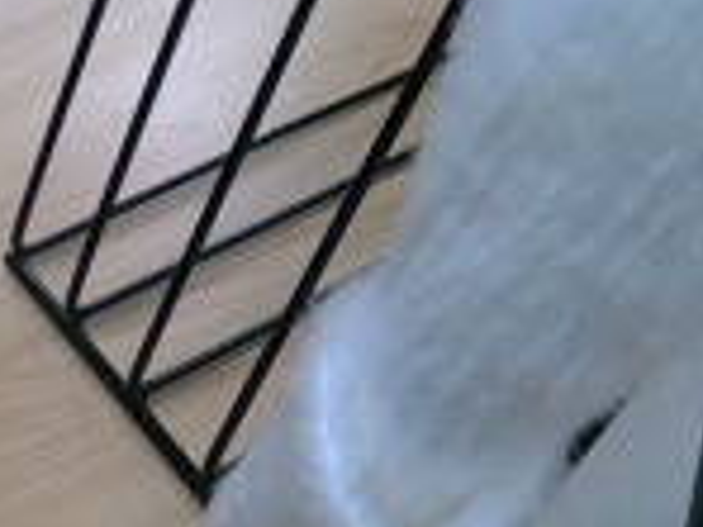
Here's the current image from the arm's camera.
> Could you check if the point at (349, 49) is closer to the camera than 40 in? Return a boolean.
true
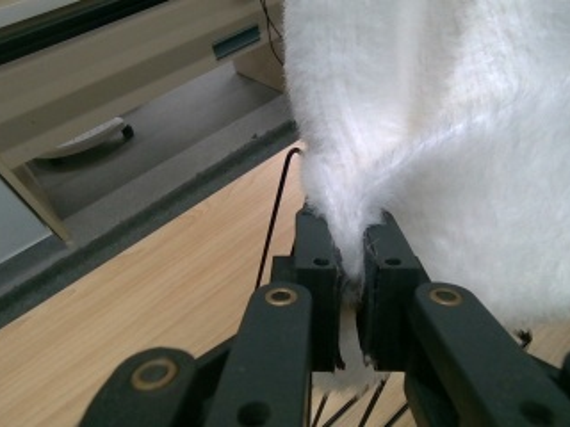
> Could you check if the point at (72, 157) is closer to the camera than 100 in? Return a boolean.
true
